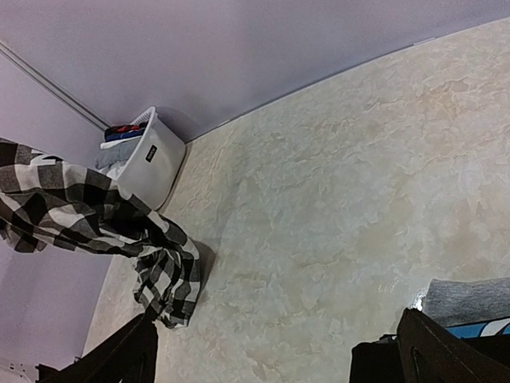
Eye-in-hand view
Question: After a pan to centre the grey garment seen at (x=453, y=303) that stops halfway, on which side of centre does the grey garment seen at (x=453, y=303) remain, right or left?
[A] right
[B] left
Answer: A

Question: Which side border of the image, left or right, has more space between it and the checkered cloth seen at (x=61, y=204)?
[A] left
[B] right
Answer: B

